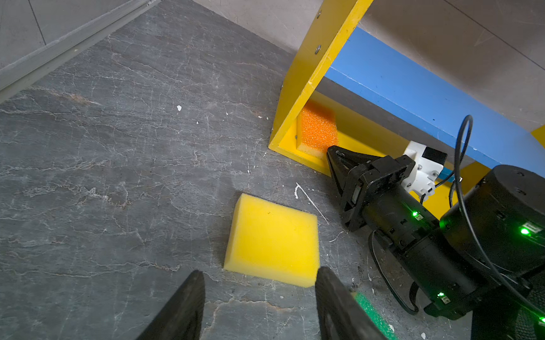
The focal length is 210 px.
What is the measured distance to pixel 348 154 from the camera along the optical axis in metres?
0.31

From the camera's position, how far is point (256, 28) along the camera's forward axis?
1.744 feet

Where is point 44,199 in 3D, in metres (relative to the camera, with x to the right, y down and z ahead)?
(-0.208, 0.025, 0.180)

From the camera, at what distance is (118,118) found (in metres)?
0.25

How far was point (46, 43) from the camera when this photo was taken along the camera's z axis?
31.0 cm

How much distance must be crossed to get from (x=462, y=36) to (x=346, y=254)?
0.57 meters

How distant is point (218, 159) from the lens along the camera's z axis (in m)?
0.28

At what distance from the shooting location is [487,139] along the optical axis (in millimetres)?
312

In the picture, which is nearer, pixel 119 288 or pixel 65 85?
pixel 119 288

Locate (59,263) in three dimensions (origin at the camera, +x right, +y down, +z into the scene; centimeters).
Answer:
(-17.5, 7.2, 16.5)

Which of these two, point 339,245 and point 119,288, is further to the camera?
point 339,245

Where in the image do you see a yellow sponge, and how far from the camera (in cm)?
(273,239), 22.4 cm

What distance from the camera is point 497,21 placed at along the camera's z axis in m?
0.48

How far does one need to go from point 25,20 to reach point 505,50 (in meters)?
0.93

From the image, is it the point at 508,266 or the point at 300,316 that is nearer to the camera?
the point at 508,266

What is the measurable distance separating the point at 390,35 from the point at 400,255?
0.51m

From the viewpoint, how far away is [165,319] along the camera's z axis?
0.07 metres

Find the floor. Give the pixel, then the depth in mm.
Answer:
[91, 148], 219 mm

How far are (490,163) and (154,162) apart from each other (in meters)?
0.42
